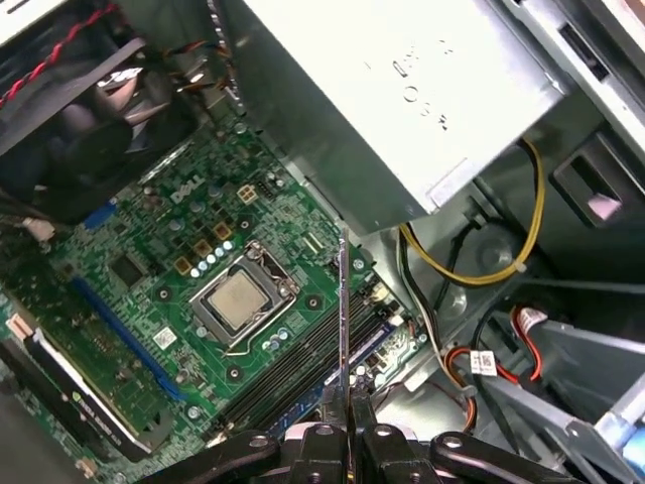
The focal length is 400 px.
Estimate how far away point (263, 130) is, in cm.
30.3
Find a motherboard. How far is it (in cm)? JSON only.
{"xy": [171, 327], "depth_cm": 28.3}
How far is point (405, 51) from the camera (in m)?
0.157
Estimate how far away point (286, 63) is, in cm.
16.3
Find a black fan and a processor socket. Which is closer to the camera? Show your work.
Black fan: pixel (102, 130), depth: about 17.8 cm
Processor socket: pixel (254, 291), depth: about 28.2 cm
Comparison: 17.8 < 28.2
Closer to the camera: black fan
